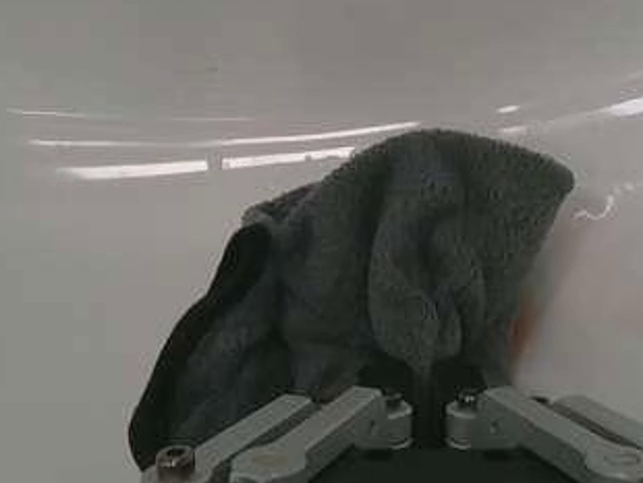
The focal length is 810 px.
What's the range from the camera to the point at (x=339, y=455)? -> The camera sees the point at (x=339, y=455) at a depth of 14.3 centimeters.
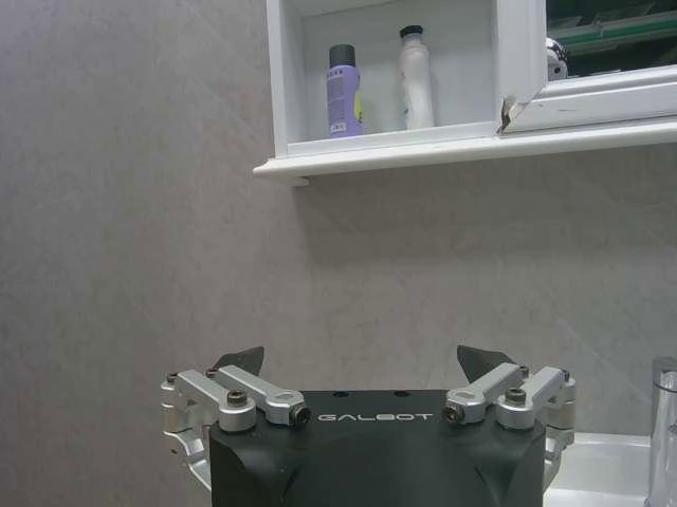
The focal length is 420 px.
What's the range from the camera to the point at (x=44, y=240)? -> The camera sees the point at (x=44, y=240) at a depth of 74.3 centimeters.
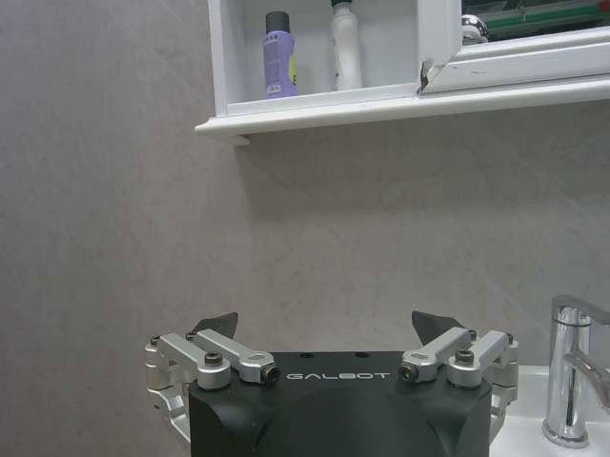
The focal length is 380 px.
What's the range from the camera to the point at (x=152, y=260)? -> The camera sees the point at (x=152, y=260) at a depth of 66.4 centimeters.
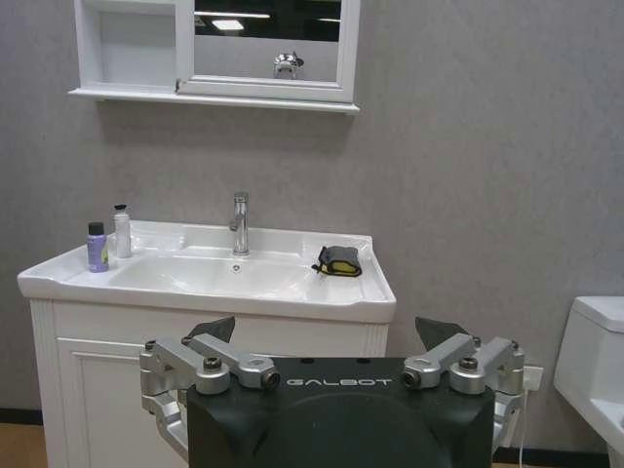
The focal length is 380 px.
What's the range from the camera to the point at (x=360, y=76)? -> The camera sees the point at (x=360, y=76) at a depth of 107.4 centimeters.
